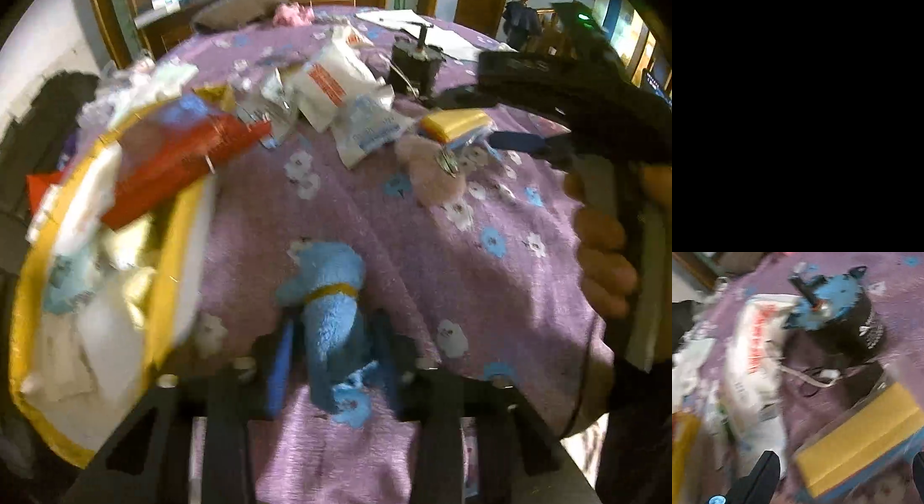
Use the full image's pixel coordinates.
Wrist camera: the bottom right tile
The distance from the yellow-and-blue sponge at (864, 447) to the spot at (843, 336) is 79 mm.
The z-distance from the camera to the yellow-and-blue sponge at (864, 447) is 115 mm.
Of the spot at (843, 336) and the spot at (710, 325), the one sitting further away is the spot at (710, 325).
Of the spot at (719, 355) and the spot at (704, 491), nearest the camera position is the spot at (704, 491).
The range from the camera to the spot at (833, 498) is 135 mm.
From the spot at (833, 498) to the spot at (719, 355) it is 293 mm.
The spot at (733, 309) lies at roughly 456 mm from the camera.
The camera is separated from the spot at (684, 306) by 1381 mm.
